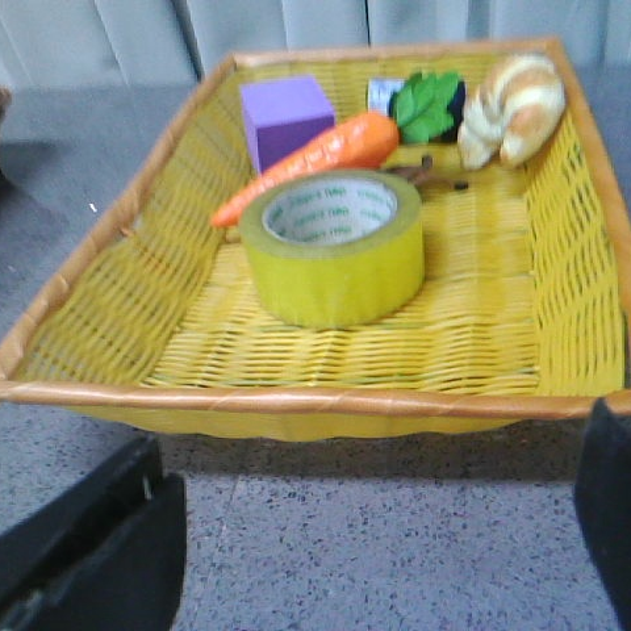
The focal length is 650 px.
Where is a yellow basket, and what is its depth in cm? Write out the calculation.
Pixel: (150, 334)
Endpoints: (68, 259), (630, 228)
Size in the image = sqrt((630 - 68)^2 + (259 - 228)^2) = 563 px
Physical size: about 29.3 cm
Depth = focal length * physical size / size in the image = 650 * 29.3 / 563 = 33.8 cm
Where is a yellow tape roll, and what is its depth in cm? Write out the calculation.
Pixel: (363, 243)
Endpoints: (251, 267), (421, 231)
Size in the image = sqrt((421 - 251)^2 + (267 - 231)^2) = 174 px
Physical size: about 10.0 cm
Depth = focal length * physical size / size in the image = 650 * 10.0 / 174 = 37.4 cm
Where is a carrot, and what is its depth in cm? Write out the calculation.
Pixel: (360, 143)
Endpoints: (237, 193), (397, 129)
Size in the image = sqrt((397 - 237)^2 + (193 - 129)^2) = 172 px
Physical size: about 11.7 cm
Depth = focal length * physical size / size in the image = 650 * 11.7 / 172 = 44.2 cm
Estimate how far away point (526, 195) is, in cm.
46.1
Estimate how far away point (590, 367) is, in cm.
29.0
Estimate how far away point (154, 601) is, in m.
0.10
